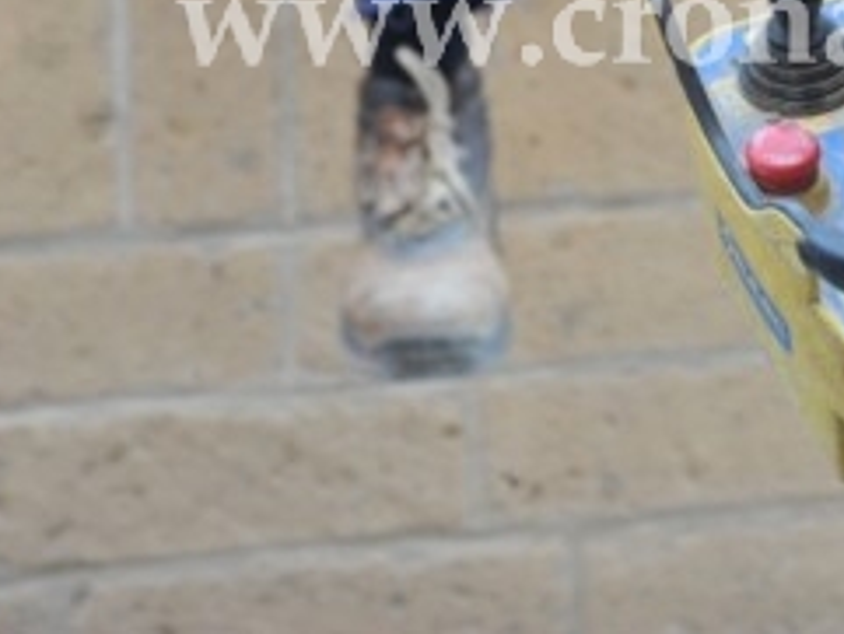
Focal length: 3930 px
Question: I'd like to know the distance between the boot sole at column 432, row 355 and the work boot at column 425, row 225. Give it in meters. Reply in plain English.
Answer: Straight-line distance, the boot sole at column 432, row 355 to the work boot at column 425, row 225: 0.08 m.

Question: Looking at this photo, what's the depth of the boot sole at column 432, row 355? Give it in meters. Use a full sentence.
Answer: The distance from the camera to the boot sole at column 432, row 355 is 2.46 m.

